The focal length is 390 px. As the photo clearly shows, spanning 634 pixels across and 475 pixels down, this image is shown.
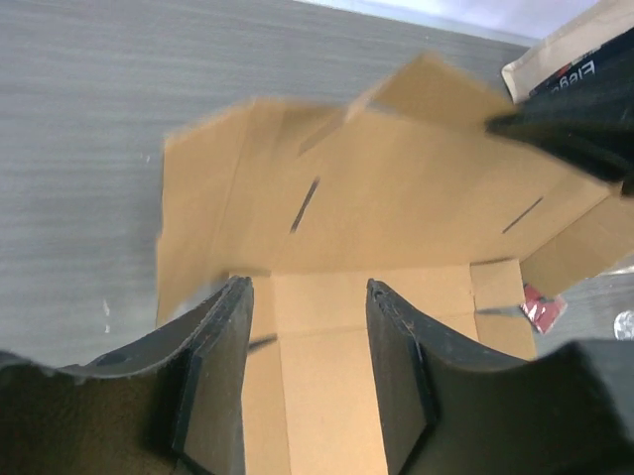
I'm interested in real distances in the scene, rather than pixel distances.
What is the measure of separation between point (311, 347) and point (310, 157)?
206mm

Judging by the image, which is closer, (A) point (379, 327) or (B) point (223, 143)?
(A) point (379, 327)

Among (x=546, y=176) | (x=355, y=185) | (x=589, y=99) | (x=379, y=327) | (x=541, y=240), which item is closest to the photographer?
(x=379, y=327)

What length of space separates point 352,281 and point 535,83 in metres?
0.41

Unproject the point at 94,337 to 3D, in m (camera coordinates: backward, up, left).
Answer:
(-0.320, -0.083, 0.184)

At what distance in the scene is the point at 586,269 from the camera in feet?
1.43

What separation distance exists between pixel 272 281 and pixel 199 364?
30.1 cm

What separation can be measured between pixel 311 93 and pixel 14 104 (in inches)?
11.51

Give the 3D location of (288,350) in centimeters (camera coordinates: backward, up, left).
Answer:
(-37.3, -10.9, 2.8)

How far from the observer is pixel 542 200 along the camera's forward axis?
387 mm

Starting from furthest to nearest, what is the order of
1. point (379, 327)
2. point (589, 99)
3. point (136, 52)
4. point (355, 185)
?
point (136, 52)
point (355, 185)
point (589, 99)
point (379, 327)

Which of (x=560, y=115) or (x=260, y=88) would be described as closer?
(x=560, y=115)

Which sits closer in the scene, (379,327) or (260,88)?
(379,327)

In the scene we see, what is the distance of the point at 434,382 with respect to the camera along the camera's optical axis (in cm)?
6.4

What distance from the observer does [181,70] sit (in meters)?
0.41

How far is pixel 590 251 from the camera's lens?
0.43 metres

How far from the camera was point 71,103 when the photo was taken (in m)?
0.36

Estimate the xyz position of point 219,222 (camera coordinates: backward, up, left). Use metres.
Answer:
(-0.275, 0.010, 0.069)

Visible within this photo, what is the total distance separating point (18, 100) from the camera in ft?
1.13

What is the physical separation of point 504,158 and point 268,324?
25.1cm

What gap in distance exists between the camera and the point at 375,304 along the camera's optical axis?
0.383 ft

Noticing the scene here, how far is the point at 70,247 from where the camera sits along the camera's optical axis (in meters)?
0.33

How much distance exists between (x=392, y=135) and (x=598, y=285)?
487 mm
